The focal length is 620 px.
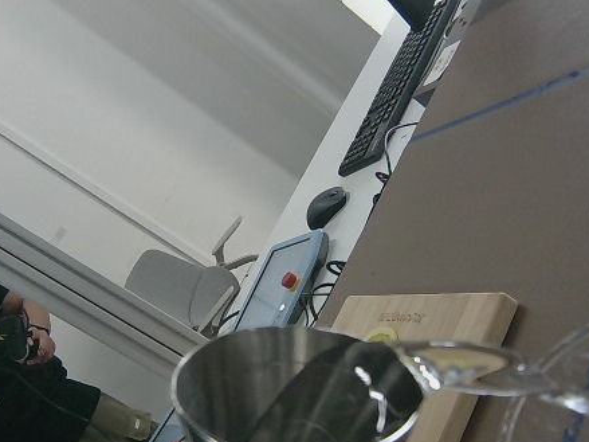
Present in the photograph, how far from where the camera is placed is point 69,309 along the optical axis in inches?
24.57

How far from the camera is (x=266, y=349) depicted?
7.33 inches

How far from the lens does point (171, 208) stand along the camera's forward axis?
2666 millimetres

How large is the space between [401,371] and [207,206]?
2597mm

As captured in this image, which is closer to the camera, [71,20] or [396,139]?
[396,139]

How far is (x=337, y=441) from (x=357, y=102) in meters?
1.436

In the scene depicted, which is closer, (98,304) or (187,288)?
(98,304)

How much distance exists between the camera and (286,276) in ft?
3.643

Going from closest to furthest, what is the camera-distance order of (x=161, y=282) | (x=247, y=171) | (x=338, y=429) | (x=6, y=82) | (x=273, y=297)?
1. (x=338, y=429)
2. (x=273, y=297)
3. (x=161, y=282)
4. (x=6, y=82)
5. (x=247, y=171)

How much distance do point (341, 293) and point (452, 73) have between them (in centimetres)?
34.8

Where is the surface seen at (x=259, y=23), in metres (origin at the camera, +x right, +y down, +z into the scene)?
(-0.143, -0.791, 2.562)

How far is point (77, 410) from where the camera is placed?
1630mm

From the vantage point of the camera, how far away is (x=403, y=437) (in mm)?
158

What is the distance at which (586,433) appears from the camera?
1.233ft

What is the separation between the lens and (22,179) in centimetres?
242.9

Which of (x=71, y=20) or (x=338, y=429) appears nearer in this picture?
(x=338, y=429)

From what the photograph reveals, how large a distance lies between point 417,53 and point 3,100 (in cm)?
181.1

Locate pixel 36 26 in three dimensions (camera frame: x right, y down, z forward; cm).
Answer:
(-105.8, -80.1, 253.9)

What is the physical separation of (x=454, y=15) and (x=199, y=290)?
1.350m

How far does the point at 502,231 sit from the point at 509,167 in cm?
8.4

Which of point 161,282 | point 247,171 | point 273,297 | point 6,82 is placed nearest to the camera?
point 273,297

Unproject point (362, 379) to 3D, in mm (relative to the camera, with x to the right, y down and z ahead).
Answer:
(20, 46, 180)

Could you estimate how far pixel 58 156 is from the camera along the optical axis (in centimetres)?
249.9
